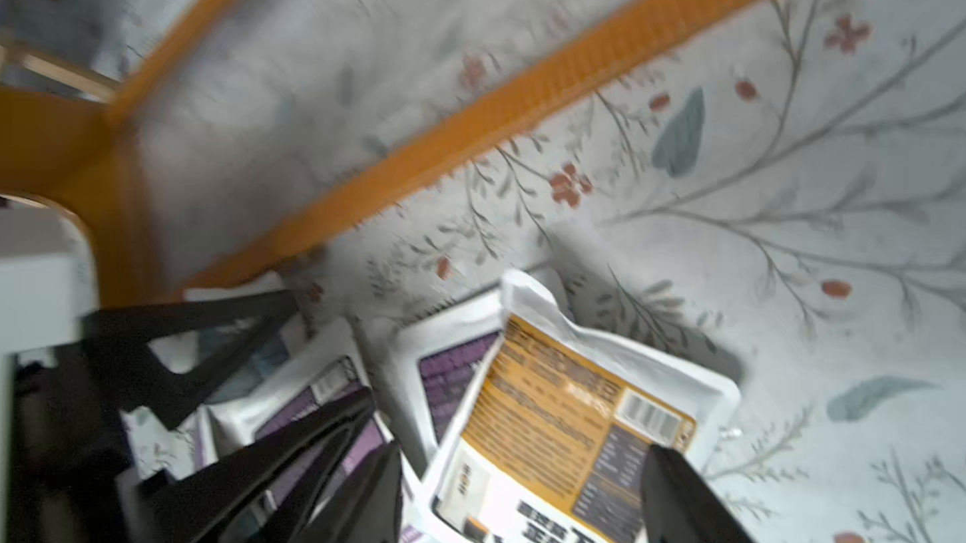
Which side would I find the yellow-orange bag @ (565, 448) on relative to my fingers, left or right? right
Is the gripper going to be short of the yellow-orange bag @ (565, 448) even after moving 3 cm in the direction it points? yes
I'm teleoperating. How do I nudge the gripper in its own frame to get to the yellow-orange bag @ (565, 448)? 1.3 cm to the right, 6.0 cm down and 5.3 cm forward
